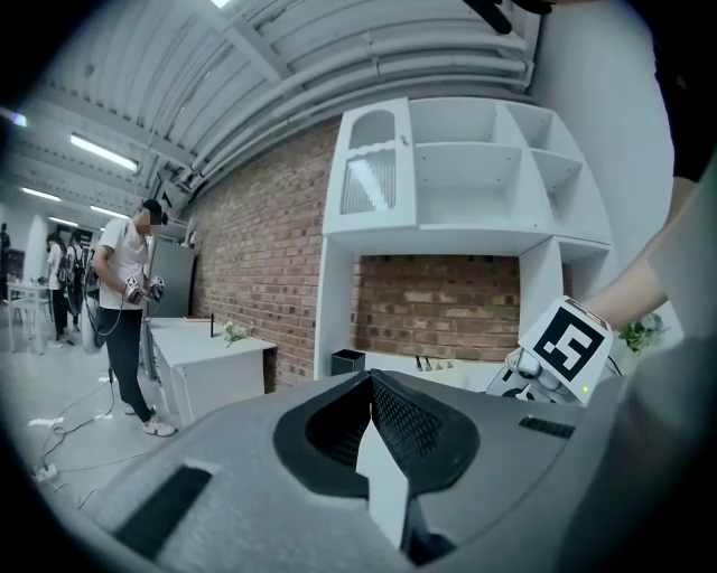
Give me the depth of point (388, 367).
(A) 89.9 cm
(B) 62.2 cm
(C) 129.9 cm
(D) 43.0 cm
(B) 62.2 cm

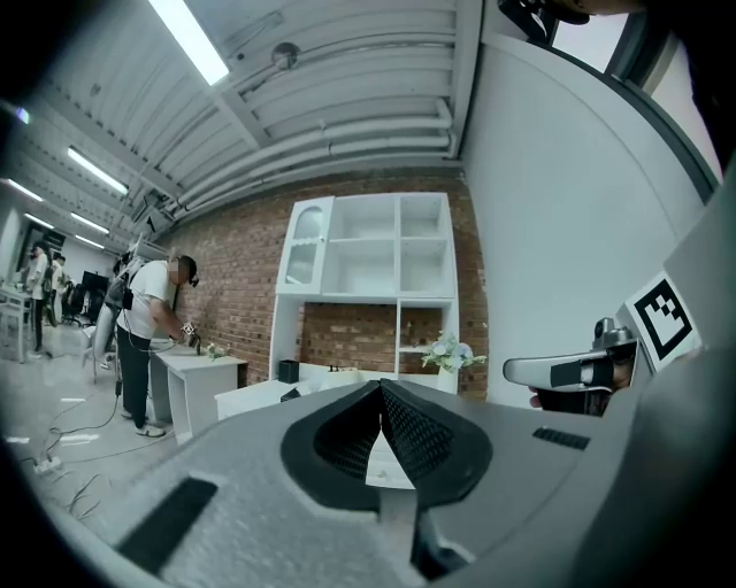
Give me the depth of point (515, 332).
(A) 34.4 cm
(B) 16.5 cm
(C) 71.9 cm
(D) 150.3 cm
(C) 71.9 cm

